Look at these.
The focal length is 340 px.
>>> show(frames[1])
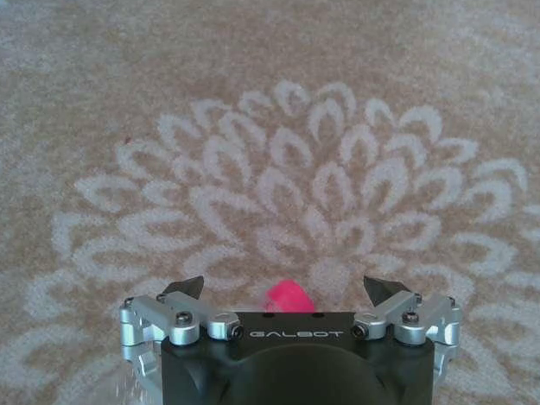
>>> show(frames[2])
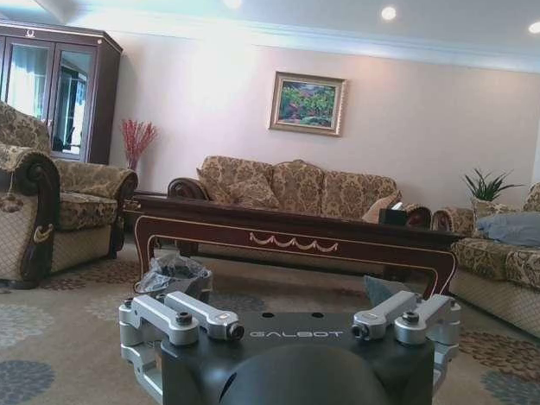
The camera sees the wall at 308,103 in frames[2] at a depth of 150.7 in.
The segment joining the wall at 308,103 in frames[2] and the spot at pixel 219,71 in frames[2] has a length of 42.8 in.
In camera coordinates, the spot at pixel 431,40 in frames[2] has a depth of 147.5 in.
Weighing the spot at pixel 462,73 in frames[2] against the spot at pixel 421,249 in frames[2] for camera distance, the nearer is the spot at pixel 421,249 in frames[2].
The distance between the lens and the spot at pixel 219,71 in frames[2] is 151.8 in.
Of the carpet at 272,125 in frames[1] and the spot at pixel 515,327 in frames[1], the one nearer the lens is the spot at pixel 515,327 in frames[1].
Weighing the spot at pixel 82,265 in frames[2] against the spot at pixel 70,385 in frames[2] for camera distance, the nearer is the spot at pixel 70,385 in frames[2].
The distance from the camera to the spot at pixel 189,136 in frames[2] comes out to 152.8 in.
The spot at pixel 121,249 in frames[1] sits 10.0 in from the camera.
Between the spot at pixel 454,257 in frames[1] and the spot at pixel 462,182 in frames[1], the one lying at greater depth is the spot at pixel 462,182 in frames[1].
